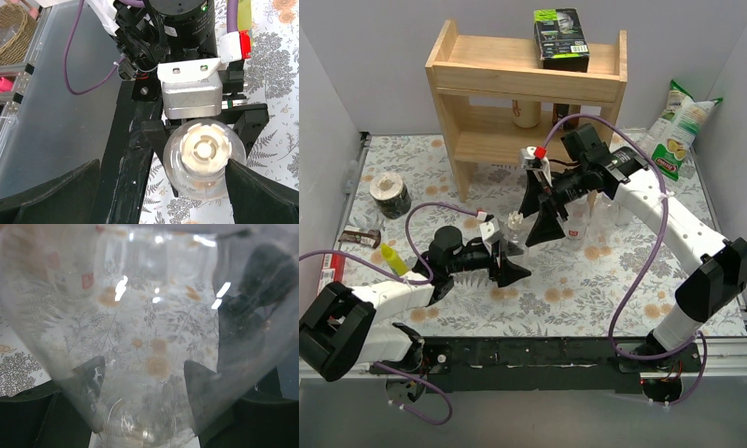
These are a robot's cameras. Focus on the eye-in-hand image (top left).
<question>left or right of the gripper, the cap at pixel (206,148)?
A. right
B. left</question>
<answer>A. right</answer>
